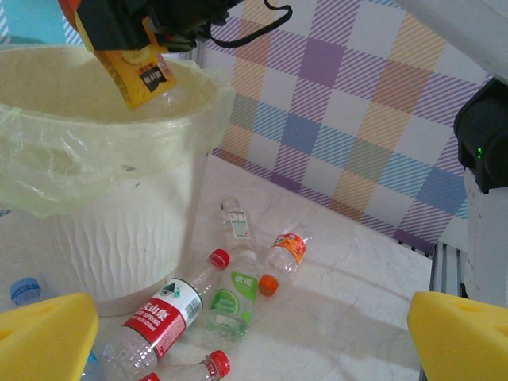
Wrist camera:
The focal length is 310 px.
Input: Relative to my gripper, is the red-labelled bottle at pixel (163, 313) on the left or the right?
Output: Left
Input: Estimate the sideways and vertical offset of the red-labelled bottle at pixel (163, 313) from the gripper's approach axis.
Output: 4.2 inches left / 9.1 inches down
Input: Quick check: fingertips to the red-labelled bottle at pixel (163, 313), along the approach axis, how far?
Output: 8.3 inches
